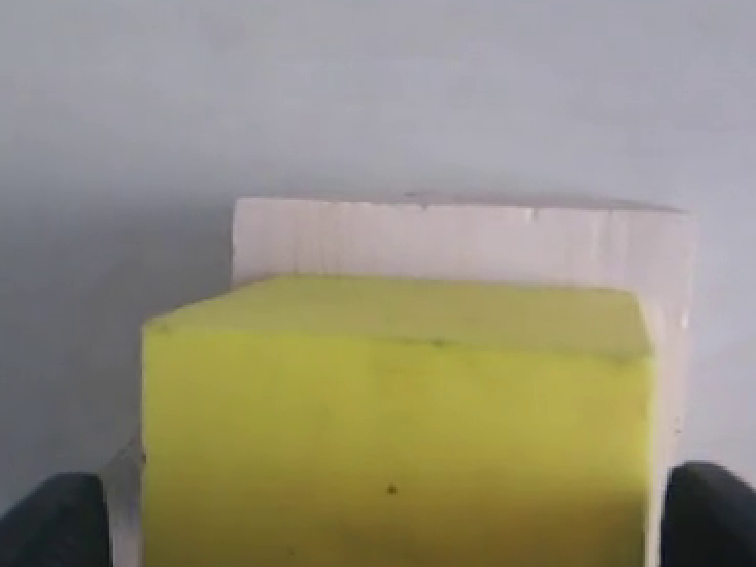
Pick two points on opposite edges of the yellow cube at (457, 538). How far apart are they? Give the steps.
Physical size ≈ 5.8 cm
Endpoints: (146, 536), (644, 540)
Size in pixels = sqrt((644 - 146)^2 + (540 - 536)^2) = 498 px
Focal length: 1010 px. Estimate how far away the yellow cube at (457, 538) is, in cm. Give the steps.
Distance = focal length * physical size / size in pixels = 1010 * 5.8 / 498 = 11.8 cm
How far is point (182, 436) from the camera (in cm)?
12.1
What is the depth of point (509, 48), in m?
0.253
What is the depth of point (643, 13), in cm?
24.5
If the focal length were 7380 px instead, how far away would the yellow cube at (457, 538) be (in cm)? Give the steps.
Distance = focal length * physical size / size in pixels = 7380 * 5.8 / 498 = 86.0 cm
